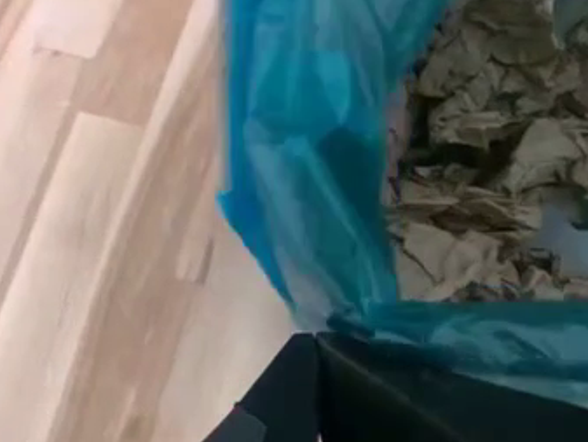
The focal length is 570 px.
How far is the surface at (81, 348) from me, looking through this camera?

Approximately 0.295 metres.

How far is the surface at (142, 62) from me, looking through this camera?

Approximately 0.350 metres.

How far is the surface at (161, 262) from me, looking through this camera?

Approximately 0.312 metres.

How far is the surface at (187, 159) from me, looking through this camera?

Approximately 0.331 metres.

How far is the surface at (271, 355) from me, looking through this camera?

Approximately 0.298 metres.

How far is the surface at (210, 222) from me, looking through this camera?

Approximately 0.319 metres.

